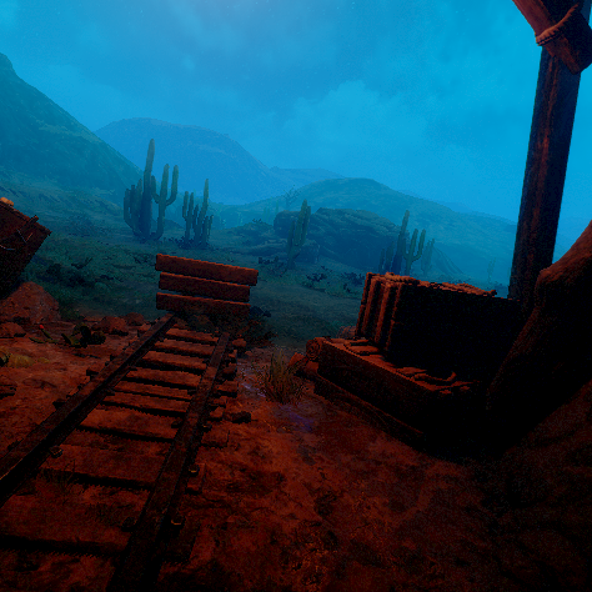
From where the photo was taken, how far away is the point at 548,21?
9.67ft

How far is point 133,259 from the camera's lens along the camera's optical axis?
43.2ft

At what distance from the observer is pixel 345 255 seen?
1226 inches

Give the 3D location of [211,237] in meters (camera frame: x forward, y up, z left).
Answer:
(32.76, 4.84, 7.06)

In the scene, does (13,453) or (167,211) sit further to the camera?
(167,211)

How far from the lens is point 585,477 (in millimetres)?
2035

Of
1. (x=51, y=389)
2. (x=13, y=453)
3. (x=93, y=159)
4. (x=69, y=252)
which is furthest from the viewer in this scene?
(x=93, y=159)

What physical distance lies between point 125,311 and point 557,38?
649cm

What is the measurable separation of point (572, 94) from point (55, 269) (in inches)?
315

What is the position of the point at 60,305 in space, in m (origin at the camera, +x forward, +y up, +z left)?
(5.60, -0.13, 3.40)

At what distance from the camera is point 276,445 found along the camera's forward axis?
2.55 m

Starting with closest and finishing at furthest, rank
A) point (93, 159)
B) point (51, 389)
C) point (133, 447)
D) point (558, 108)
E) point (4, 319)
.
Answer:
point (133, 447) < point (51, 389) < point (558, 108) < point (4, 319) < point (93, 159)

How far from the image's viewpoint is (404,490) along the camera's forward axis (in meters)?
2.30

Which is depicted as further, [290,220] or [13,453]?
[290,220]

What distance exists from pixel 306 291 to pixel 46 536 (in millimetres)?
12166

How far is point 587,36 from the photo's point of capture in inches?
117

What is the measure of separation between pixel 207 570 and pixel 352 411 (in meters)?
1.80

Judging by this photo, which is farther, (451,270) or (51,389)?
(451,270)

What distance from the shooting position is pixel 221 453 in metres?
2.34

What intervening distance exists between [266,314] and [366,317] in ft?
16.7

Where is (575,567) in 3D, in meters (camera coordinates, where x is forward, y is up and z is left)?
(1.73, -1.14, -1.17)

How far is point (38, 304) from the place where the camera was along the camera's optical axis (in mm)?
4301

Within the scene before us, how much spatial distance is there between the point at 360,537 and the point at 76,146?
186 ft
